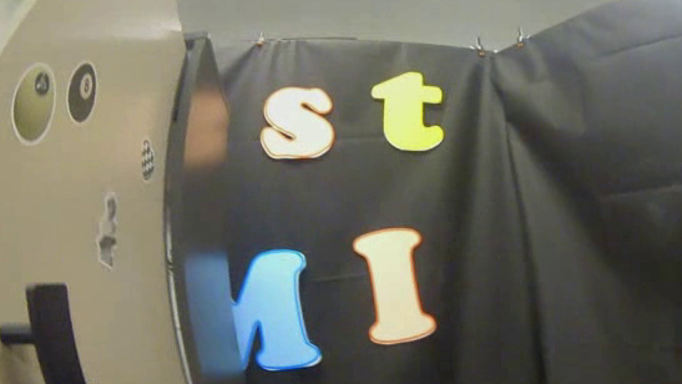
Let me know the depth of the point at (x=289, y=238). The camera is separated from the point at (x=289, y=238) by 0.958 metres.
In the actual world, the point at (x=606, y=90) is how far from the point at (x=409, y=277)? The distance from the point at (x=606, y=90) to the point at (x=409, y=277) is 0.730 metres.
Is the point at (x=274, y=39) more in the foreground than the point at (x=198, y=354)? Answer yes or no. no
